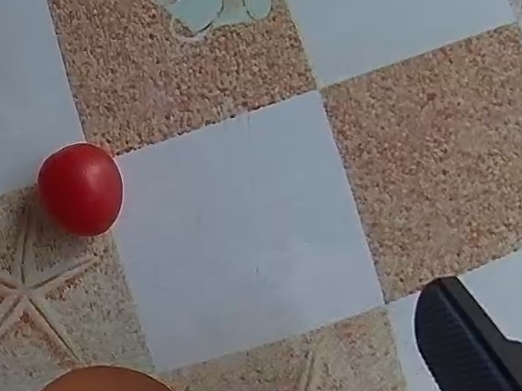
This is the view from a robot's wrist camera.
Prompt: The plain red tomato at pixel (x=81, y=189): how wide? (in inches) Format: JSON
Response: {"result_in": 0.9}

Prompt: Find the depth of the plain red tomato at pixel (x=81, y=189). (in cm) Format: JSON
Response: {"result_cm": 13.6}

